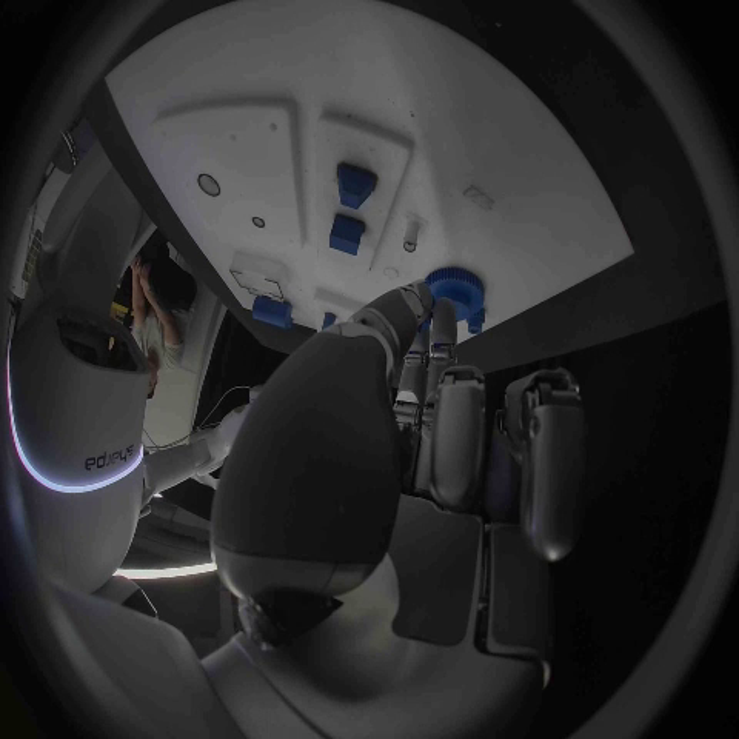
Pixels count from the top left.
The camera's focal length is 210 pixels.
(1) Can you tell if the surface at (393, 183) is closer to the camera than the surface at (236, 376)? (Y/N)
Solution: Y
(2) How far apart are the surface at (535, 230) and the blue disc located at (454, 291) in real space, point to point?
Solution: 3.3 inches
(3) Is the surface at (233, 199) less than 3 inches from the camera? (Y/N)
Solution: N
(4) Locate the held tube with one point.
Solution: not visible
